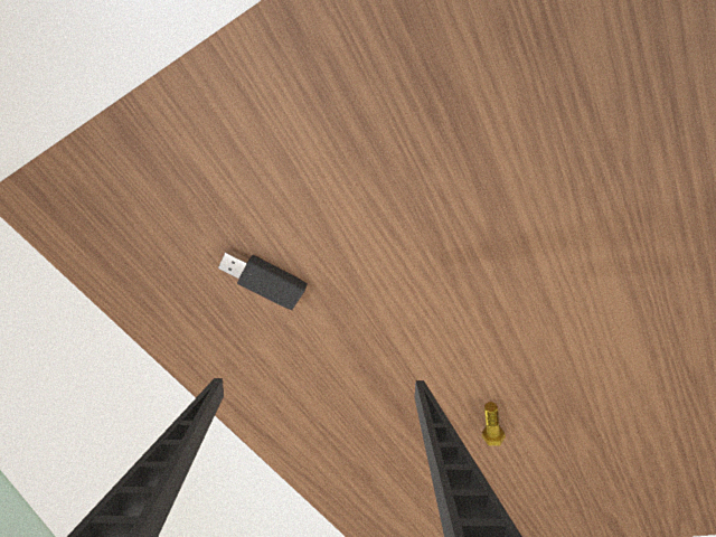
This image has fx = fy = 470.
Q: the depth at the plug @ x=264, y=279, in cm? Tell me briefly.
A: It's roughly 24.4cm from the lens.
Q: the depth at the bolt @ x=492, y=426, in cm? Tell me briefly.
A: It's roughly 28.7cm from the lens.
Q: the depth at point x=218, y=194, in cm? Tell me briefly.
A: It's roughly 22.6cm from the lens.
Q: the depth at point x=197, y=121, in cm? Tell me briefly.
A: It's roughly 20.5cm from the lens.
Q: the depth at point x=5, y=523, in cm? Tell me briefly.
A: It's roughly 57.3cm from the lens.
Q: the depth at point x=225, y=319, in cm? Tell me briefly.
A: It's roughly 27.8cm from the lens.
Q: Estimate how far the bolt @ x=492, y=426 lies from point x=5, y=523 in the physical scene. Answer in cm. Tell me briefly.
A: Estimated: 62.2cm.
